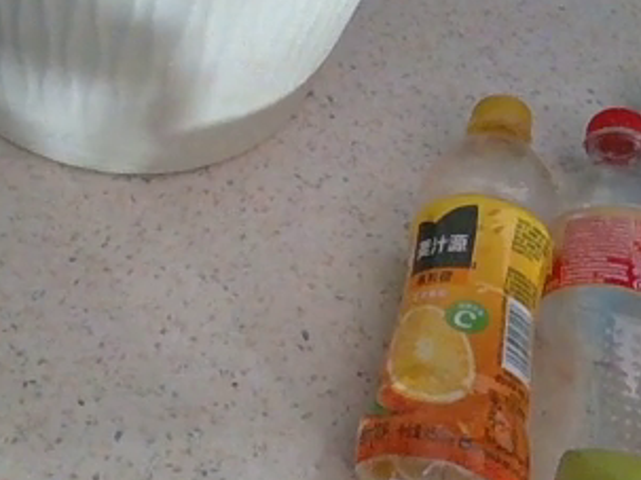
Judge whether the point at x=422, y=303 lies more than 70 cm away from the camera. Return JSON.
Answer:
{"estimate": false}
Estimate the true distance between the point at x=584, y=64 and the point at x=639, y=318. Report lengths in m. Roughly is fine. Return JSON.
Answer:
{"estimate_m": 0.22}
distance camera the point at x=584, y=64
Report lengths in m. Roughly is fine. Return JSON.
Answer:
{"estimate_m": 0.53}
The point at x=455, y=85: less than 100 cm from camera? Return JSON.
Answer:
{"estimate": true}
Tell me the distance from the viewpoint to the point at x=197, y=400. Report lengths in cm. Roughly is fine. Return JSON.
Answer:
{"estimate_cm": 35}
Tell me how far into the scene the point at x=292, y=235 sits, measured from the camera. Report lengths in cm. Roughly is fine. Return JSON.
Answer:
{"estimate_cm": 40}
